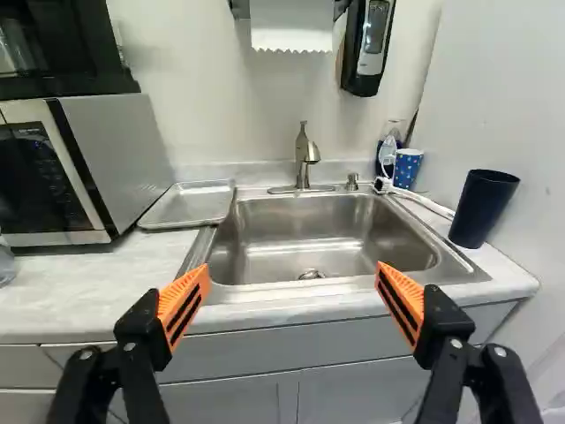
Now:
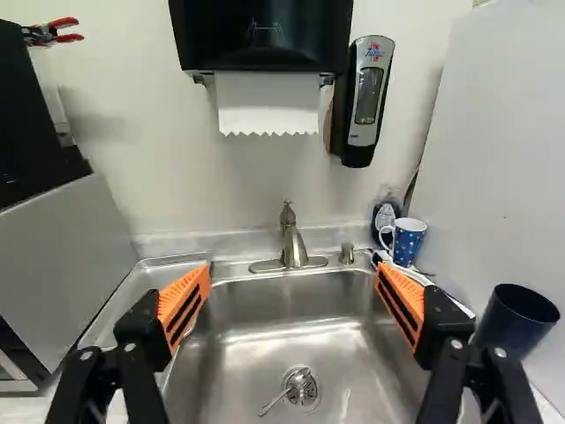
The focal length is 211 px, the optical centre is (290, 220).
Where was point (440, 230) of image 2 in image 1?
[434, 154]
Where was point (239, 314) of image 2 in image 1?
[259, 228]
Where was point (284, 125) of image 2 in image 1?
[304, 43]
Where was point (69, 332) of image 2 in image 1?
[131, 210]
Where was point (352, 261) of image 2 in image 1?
[357, 187]
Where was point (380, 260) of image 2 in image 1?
[381, 184]
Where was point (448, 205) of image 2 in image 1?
[441, 128]
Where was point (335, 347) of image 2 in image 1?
[339, 258]
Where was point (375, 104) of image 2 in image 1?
[382, 34]
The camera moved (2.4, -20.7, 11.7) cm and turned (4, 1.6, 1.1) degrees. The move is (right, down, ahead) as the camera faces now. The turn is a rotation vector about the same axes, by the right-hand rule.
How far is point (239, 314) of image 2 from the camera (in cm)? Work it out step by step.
Match in image 1: (259, 228)
Lens distortion: small
With the camera's turn undone = (259, 228) rotated by (-4, -1.6, -1.1) degrees = (253, 244)
Parallax in y = 244 - 314 = -70 px
Pixels from centre = 244 - 220 = 24 px
Depth = (focal length * move down - pixels from centre * move ahead) / parallax = (211 * (-20.7) - 24 * 11.7) / (-70) = (-4367.7 - 280.8) / (-70) = -4648.5 / (-70) = 66.4 cm
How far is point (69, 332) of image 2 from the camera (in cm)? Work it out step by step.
Match in image 1: (131, 210)
Lens distortion: too large to triangulate
Depth by eye ≈ 41.1 cm
